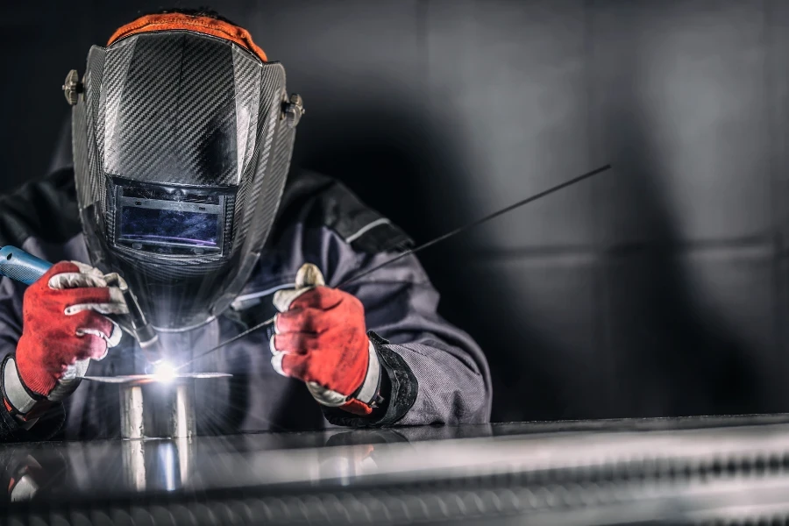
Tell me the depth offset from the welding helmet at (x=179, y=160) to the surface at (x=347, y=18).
0.31 m.
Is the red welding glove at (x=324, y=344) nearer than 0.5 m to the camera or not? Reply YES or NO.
NO.
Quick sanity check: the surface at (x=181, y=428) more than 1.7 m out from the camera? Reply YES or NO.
NO.
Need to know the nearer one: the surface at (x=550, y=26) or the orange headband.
The orange headband.
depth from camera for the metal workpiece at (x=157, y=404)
1.12 m.
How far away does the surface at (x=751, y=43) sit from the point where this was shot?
1.55 m.
